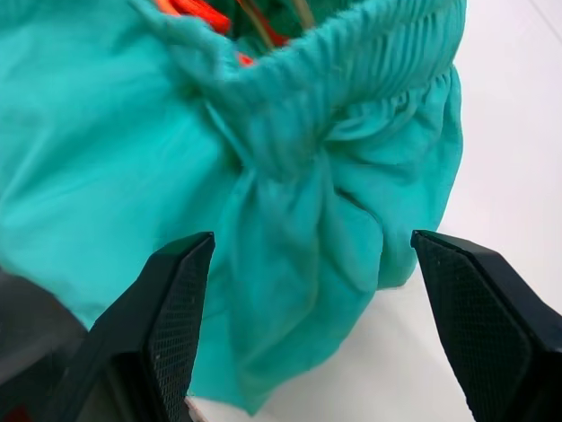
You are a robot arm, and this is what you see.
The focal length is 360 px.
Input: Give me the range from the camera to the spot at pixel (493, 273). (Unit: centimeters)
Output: 7.2 centimeters
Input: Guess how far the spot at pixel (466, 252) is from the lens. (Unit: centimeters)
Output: 8.1 centimeters
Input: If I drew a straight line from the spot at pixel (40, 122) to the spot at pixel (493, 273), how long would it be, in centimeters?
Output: 14.5 centimeters
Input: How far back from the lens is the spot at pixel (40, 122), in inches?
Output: 4.9 inches
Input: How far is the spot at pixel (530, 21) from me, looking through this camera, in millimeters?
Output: 287 millimeters
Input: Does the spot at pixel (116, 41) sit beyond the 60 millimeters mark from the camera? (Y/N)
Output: Y
